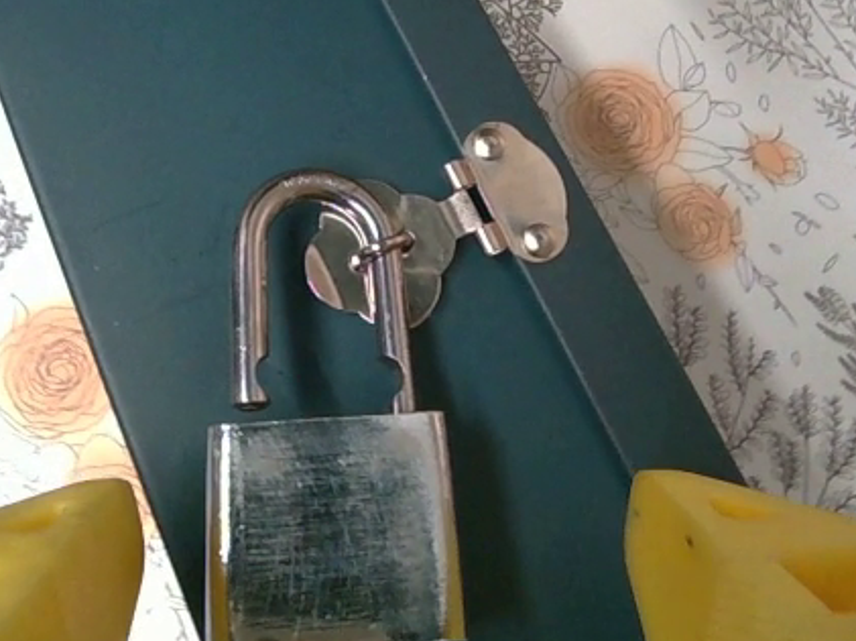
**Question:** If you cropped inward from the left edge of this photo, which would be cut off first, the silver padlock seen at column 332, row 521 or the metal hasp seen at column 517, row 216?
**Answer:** the silver padlock

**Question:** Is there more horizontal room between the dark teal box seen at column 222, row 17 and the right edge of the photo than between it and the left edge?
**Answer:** yes

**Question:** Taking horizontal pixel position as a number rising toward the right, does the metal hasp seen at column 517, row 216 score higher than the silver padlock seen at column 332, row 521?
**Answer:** yes

